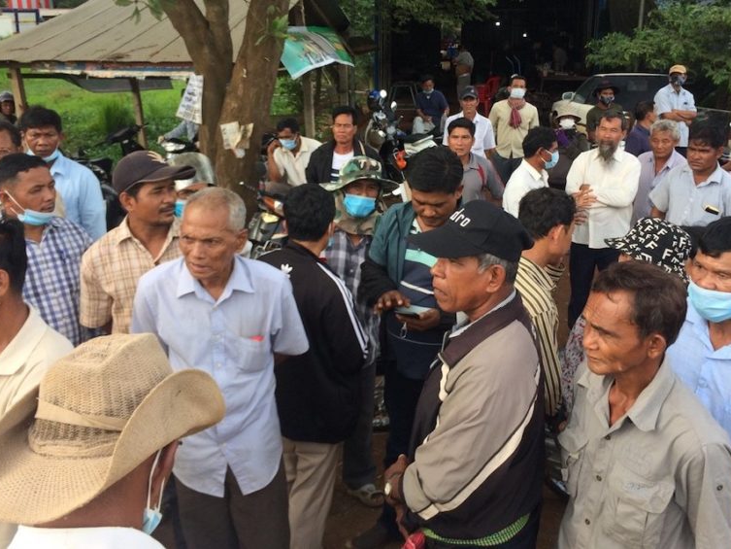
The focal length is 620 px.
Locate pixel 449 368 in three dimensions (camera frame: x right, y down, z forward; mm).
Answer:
(295, 328, 2166)

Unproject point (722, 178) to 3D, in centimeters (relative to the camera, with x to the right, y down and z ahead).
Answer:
(269, -72, 462)

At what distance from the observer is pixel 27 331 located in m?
2.31

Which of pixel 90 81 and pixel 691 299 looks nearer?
pixel 691 299

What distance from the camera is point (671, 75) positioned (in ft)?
31.8

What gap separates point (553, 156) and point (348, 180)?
2479 mm

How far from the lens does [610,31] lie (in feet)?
61.2

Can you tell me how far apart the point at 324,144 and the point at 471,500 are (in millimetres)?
4811

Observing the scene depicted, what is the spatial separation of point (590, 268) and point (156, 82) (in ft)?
33.6

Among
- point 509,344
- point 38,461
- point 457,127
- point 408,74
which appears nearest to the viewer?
point 38,461

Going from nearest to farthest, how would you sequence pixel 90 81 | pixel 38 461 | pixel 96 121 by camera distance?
pixel 38 461 < pixel 90 81 < pixel 96 121

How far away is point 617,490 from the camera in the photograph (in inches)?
77.8

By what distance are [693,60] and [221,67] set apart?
12.7 m

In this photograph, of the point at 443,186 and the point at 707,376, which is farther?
the point at 443,186

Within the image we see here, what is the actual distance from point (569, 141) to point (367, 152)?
3.96 m

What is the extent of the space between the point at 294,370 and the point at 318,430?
33 centimetres

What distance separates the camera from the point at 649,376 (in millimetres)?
2019

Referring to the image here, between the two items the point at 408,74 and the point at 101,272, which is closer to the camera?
the point at 101,272

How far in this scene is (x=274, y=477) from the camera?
2851 mm

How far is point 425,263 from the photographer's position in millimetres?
3345

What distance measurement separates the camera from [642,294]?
6.45 feet

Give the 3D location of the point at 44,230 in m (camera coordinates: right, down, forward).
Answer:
(-1.70, -0.23, 3.35)

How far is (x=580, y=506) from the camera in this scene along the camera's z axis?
2.15 m
